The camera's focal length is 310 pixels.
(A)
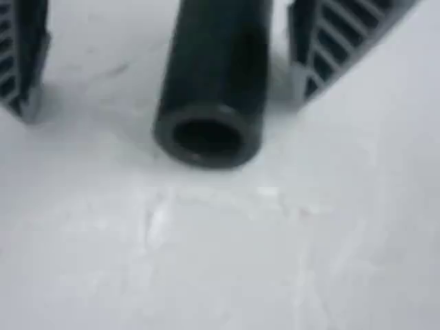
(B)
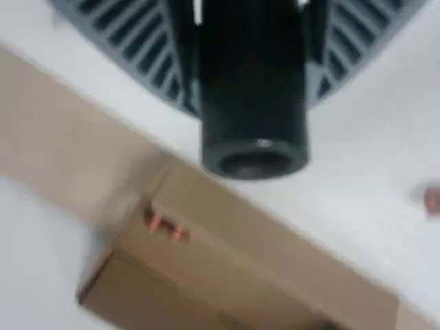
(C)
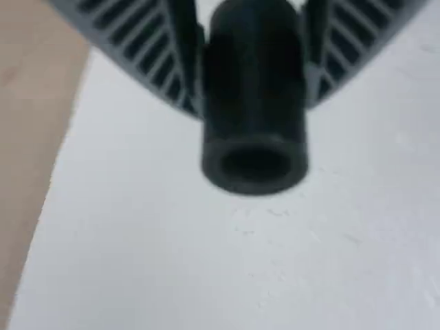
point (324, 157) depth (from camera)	325 millimetres.
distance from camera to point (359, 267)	321 millimetres.
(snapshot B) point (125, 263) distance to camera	306 millimetres.
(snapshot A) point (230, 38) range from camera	95 millimetres.
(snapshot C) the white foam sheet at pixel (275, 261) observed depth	309 millimetres.
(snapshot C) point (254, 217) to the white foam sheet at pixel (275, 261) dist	49 millimetres.
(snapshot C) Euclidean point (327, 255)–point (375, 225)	63 millimetres.
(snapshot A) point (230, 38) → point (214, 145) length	36 millimetres.
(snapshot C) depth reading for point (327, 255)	317 millimetres.
